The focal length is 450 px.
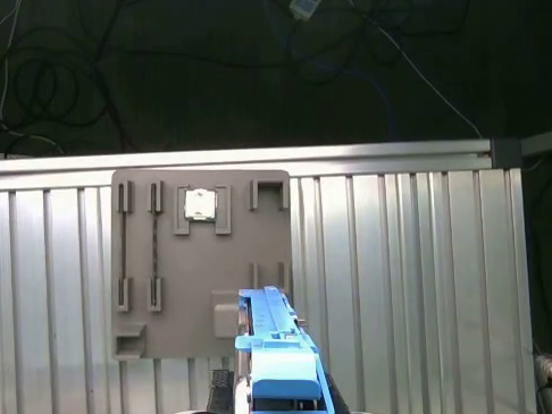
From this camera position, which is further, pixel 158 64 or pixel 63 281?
pixel 158 64

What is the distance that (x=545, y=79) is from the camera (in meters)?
1.507

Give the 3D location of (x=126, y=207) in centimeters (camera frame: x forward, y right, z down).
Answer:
(49.9, -17.0, 0.0)

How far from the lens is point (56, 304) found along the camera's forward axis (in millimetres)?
502

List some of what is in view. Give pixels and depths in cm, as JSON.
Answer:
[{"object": "disk", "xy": [277, 371], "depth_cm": 12.2}]

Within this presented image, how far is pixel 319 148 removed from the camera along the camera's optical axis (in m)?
0.549

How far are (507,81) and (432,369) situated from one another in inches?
49.04

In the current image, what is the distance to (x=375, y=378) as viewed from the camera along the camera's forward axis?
541 millimetres

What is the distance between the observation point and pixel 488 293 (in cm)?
56.4

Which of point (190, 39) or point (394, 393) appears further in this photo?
point (190, 39)

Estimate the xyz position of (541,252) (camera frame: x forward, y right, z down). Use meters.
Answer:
(1.435, 0.816, 0.141)

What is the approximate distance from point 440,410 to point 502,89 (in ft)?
4.084

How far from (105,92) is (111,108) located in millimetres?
54

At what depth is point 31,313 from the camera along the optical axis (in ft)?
1.633

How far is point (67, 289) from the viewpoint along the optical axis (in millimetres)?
504

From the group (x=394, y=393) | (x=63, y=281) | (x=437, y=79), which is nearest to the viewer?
(x=63, y=281)

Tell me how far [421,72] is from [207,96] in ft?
2.246

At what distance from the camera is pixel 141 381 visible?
508 millimetres
